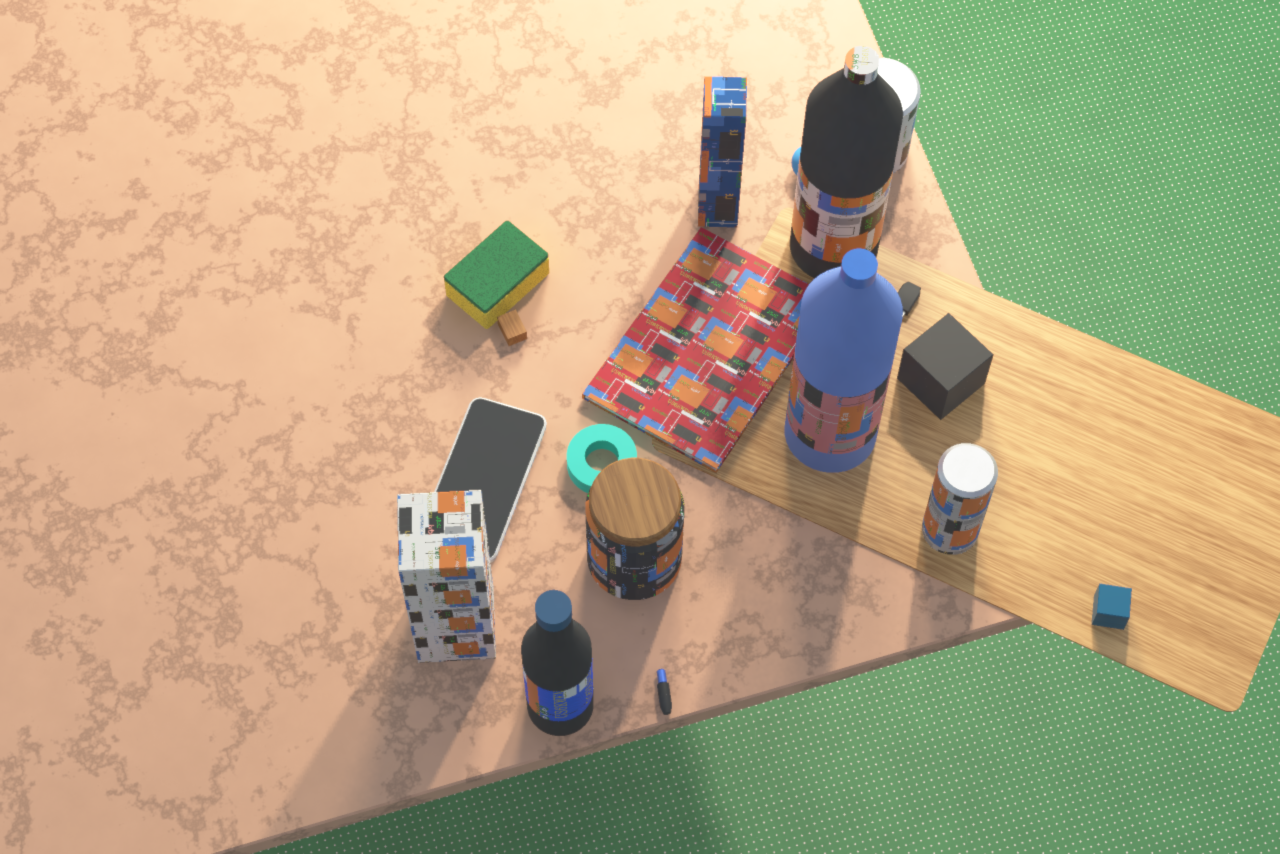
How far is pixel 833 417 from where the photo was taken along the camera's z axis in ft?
6.94

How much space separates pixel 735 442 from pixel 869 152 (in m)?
0.31

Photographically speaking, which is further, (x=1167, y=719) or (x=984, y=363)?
(x=1167, y=719)

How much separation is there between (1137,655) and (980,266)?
1.30 metres

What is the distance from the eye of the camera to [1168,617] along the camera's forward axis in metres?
2.15

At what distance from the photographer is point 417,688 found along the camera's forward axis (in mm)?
2121

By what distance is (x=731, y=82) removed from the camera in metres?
2.18

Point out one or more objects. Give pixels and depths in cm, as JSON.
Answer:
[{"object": "sponge", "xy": [496, 274], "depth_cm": 227.1}, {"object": "jar", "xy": [634, 528], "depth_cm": 204.7}]

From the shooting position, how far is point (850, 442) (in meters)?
2.16

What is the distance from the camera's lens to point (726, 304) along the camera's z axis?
228.5 centimetres

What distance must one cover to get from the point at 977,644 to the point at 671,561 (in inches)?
42.96

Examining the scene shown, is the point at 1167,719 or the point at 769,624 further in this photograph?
the point at 1167,719

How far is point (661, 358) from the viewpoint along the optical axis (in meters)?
2.26

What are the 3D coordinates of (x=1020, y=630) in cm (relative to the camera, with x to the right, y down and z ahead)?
(50.3, 26.9, 311.6)

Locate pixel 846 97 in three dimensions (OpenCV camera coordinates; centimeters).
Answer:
(18.2, -29.0, 207.3)

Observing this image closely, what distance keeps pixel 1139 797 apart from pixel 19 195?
1.59 metres

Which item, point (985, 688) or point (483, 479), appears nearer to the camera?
point (483, 479)

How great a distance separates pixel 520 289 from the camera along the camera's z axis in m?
2.28
